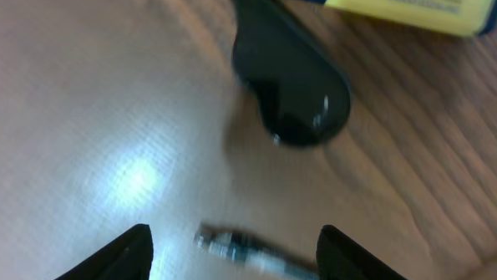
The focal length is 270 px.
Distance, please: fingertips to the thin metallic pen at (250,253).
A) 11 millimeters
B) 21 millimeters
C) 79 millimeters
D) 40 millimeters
C
